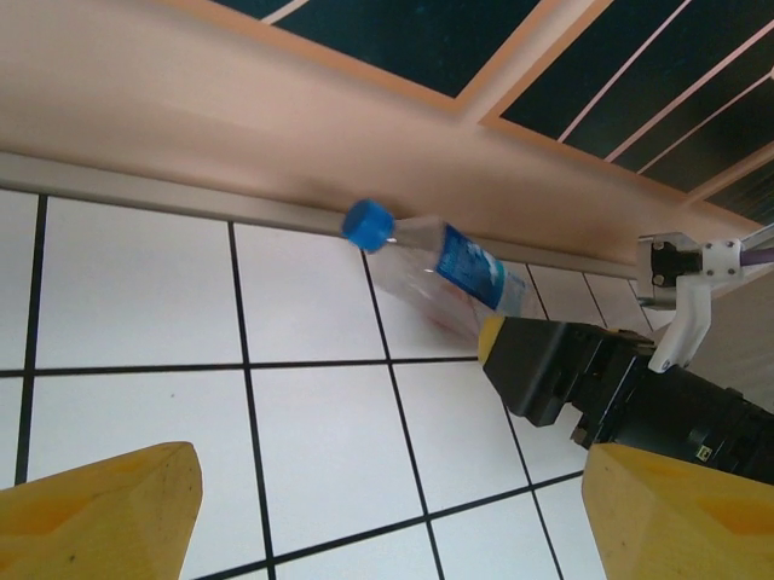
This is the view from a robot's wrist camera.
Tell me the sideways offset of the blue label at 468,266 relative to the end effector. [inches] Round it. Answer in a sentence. The lateral shift required before the jaws line up with the blue label at 468,266 is 2 inches to the right.
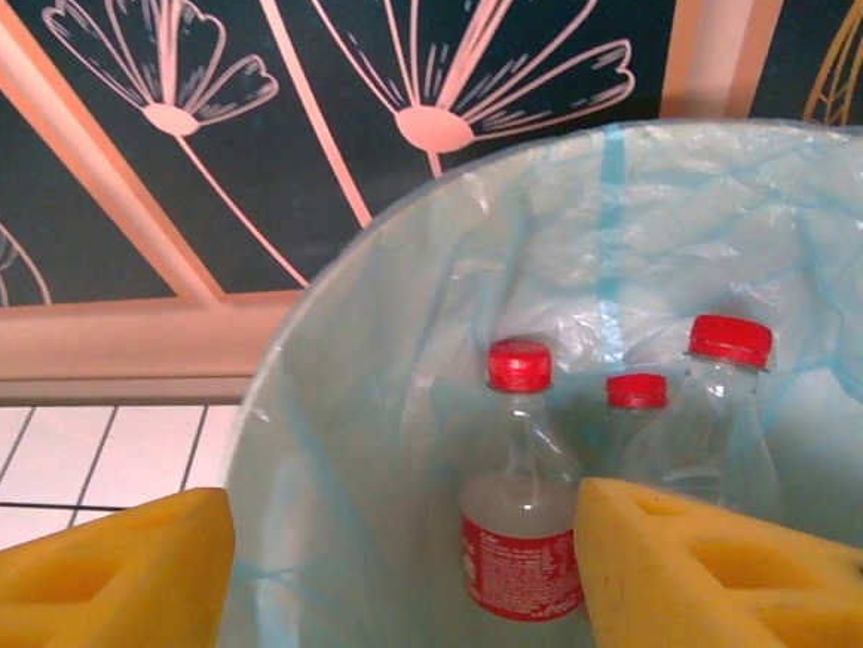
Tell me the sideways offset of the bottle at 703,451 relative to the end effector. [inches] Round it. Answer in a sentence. The lateral shift required before the jaws line up with the bottle at 703,451 is 5 inches to the right.
